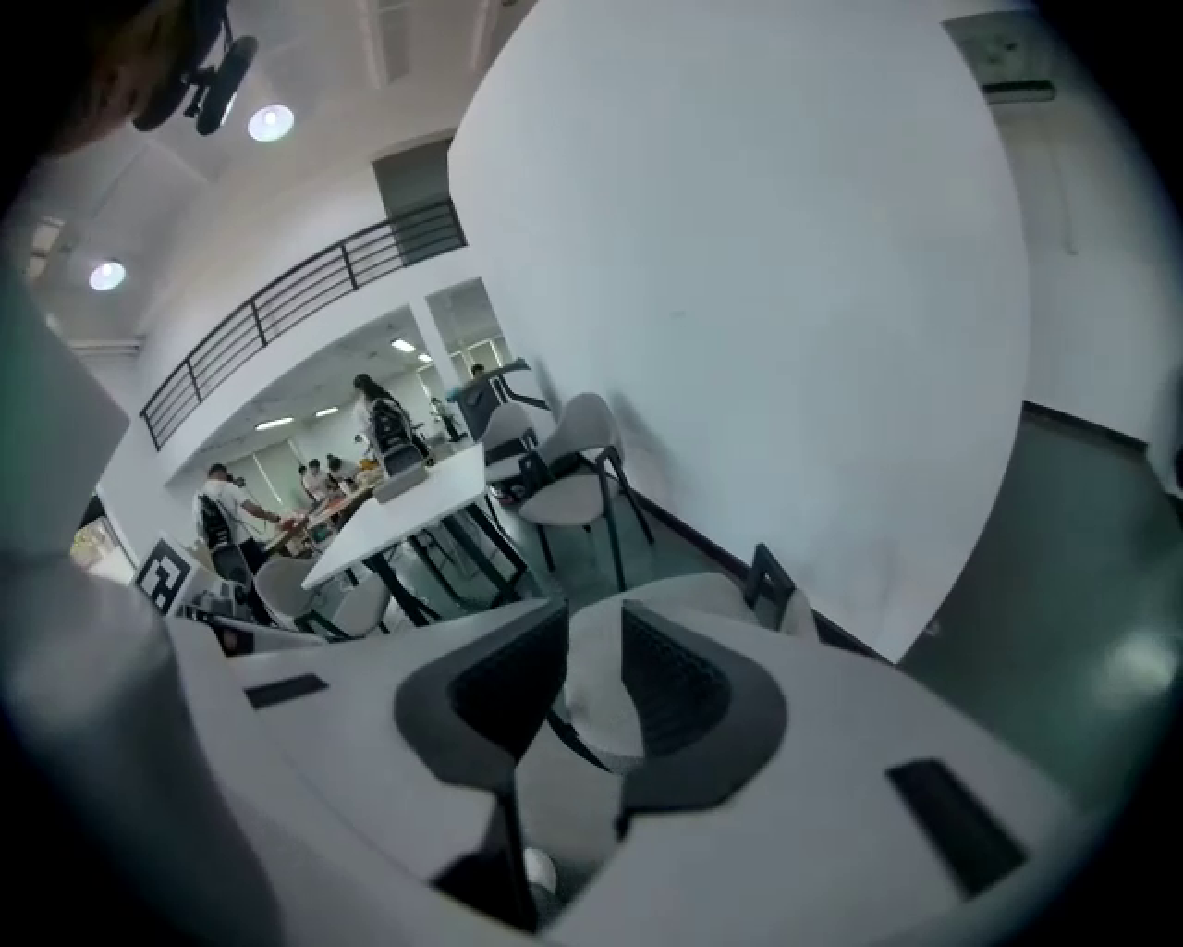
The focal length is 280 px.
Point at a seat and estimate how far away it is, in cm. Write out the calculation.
Position in the image: (581, 498)
Edges: (523, 518), (626, 484)
Size in the image = sqrt((626 - 523)^2 + (518 - 484)^2) = 108 px
Real size ≈ 47.3 cm
Depth = focal length * real size / size in the image = 280 * 47.3 / 108 = 122.6 cm
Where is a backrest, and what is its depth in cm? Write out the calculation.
Position in the image: (585, 426)
Edges: (575, 397), (580, 450)
Size in the image = sqrt((580 - 575)^2 + (450 - 397)^2) = 53 px
Real size ≈ 26.2 cm
Depth = focal length * real size / size in the image = 280 * 26.2 / 53 = 138.4 cm
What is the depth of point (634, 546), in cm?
142.3
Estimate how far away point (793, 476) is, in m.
0.64
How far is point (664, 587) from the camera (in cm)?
64.0
